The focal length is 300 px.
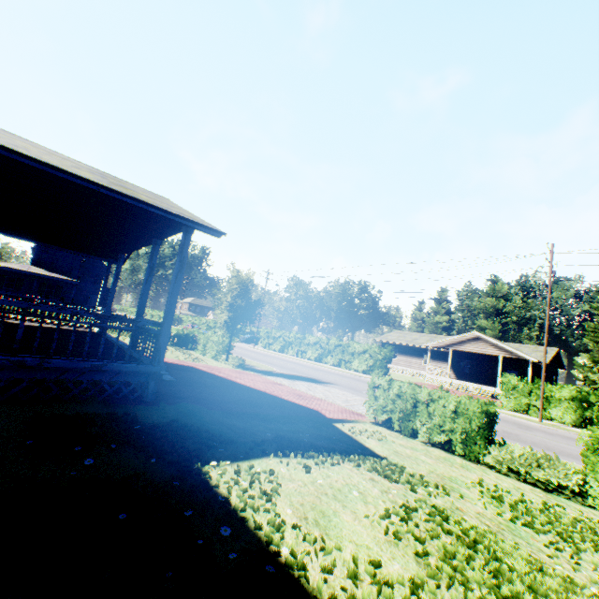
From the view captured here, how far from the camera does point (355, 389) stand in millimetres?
19766

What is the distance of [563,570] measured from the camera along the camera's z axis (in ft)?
12.9

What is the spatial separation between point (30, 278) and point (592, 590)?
5305cm

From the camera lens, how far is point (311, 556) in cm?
277

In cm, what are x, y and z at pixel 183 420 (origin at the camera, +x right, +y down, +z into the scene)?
(-230, 241, 595)

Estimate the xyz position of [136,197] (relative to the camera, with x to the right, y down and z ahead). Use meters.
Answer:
(-3.37, -2.11, 6.18)

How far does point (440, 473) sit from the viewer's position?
276 inches

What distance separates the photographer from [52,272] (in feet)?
127

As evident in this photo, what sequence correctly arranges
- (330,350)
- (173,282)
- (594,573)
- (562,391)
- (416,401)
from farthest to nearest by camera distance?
(330,350)
(562,391)
(416,401)
(173,282)
(594,573)

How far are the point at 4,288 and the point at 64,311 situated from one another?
4557 centimetres

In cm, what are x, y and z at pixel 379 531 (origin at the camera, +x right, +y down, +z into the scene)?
(92, 265, 343)

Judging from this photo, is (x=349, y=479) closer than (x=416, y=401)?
Yes

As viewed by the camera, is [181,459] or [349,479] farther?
[349,479]

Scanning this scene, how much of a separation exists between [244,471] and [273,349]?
4063 centimetres

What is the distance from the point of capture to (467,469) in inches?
317

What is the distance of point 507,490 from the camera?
22.5ft

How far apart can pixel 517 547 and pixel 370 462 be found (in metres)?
2.34

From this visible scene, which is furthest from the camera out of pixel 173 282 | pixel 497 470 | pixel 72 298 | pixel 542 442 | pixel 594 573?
pixel 72 298

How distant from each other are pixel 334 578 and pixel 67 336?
36.4 feet

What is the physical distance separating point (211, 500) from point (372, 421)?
9.82 m

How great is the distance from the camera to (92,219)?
823 cm

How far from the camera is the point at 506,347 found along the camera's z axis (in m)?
30.6

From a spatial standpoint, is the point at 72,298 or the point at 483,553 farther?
the point at 72,298
